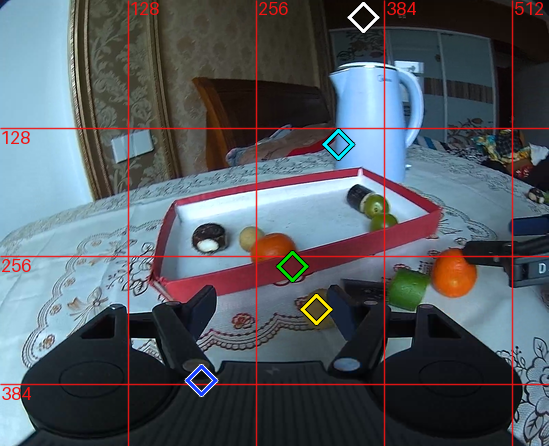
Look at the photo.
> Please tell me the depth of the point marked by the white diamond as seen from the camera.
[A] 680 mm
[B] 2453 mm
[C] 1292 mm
B
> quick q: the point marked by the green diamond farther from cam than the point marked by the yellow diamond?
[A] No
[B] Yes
B
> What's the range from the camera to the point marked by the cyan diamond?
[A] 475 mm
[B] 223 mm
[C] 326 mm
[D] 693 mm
A
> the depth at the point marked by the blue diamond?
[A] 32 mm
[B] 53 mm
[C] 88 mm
B
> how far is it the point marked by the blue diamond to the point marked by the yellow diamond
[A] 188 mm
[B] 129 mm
B
